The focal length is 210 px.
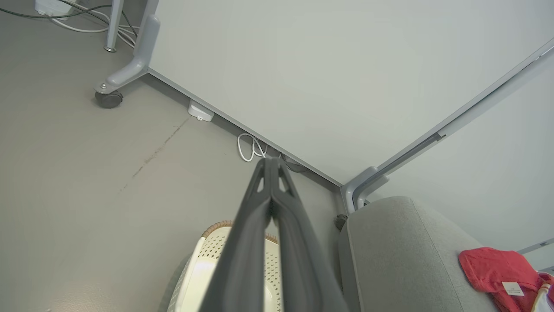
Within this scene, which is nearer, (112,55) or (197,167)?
(197,167)

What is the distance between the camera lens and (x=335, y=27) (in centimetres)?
59.5

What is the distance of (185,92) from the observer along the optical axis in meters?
0.757

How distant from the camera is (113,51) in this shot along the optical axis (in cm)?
77.4

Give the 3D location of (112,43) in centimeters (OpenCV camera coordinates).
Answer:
(-60.6, -38.9, 75.6)

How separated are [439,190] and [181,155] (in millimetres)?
1084

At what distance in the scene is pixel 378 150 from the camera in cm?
83.8

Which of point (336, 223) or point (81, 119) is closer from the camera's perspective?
point (81, 119)

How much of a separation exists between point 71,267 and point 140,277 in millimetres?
120

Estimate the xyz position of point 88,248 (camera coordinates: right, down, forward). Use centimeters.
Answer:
(-36.4, 19.3, 39.0)

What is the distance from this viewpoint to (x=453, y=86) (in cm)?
66.0

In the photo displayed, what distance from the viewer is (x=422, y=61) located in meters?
0.625

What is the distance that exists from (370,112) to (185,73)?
0.653 meters

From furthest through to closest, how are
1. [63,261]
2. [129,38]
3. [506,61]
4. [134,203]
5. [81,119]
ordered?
1. [129,38]
2. [506,61]
3. [81,119]
4. [134,203]
5. [63,261]

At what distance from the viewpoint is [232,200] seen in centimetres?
65.9

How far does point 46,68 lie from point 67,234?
507 mm

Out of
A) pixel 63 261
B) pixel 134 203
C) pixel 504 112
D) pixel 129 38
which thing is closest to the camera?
pixel 63 261

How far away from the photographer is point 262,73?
694mm

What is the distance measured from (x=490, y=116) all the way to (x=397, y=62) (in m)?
0.408

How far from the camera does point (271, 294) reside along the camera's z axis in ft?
1.568

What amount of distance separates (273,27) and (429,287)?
75.0 cm

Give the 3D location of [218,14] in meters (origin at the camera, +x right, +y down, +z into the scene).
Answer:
(-0.166, -0.388, 0.600)

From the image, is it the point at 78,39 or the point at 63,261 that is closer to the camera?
the point at 63,261
